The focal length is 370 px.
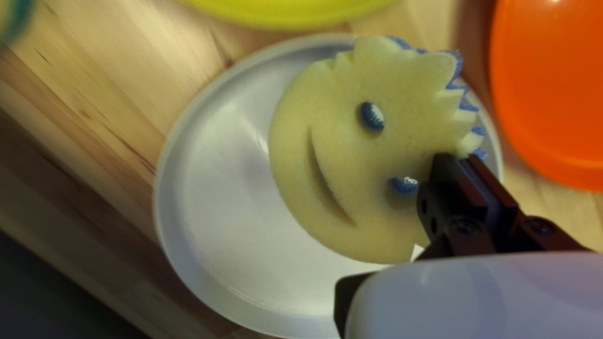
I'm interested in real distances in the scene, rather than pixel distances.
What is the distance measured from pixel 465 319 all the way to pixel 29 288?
367mm

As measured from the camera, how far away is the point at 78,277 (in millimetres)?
309

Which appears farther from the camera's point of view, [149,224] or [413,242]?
[149,224]

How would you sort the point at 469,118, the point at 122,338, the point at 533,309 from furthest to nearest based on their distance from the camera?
the point at 122,338 → the point at 469,118 → the point at 533,309

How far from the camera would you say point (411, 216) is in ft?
0.531

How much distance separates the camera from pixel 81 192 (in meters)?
0.271

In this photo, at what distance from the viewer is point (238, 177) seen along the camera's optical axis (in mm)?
270

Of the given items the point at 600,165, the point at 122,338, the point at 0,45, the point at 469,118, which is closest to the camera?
the point at 469,118

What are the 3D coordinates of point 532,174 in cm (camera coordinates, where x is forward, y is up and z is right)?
(28.4, -0.4, 17.9)

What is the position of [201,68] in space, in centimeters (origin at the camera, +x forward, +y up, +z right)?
(23.5, 6.3, -6.3)

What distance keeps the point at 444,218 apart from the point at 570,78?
200 millimetres

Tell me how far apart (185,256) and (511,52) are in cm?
27.1

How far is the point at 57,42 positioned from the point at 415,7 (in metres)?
0.215

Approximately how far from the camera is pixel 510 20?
23.1cm

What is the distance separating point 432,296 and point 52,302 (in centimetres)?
36.1

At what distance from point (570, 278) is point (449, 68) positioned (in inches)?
3.54

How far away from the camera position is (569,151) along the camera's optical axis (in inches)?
10.77

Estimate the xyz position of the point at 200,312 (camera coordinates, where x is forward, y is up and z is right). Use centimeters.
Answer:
(33.5, -13.1, -9.3)

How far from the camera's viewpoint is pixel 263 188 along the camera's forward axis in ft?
0.904

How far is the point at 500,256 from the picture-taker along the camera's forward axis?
0.079m

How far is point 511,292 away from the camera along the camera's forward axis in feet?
0.229

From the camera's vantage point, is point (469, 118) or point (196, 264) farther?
point (196, 264)
